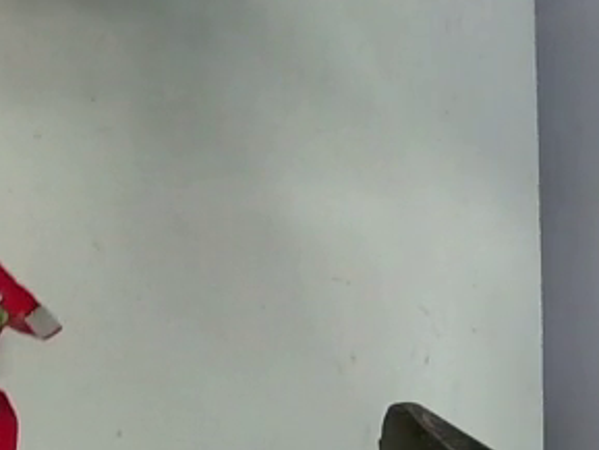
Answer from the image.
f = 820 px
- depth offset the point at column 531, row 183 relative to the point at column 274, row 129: 31 cm
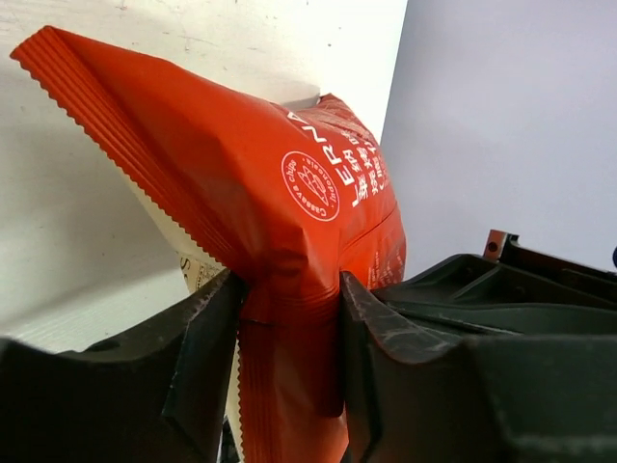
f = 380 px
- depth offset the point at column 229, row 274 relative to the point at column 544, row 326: -4 cm
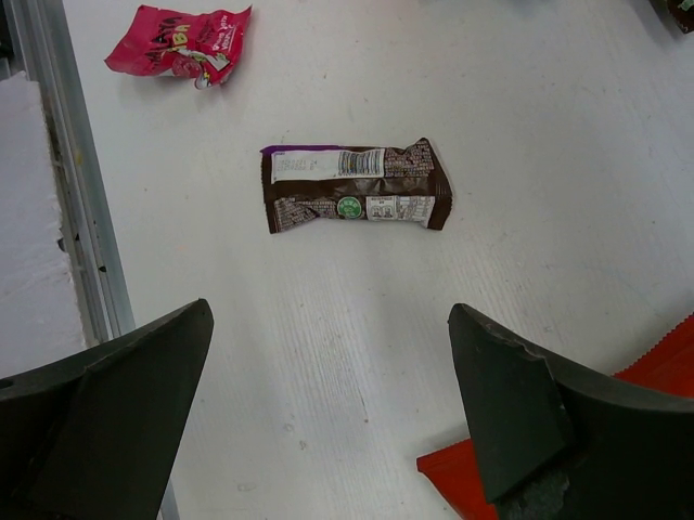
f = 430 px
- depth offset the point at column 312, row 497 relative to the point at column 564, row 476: 22 cm
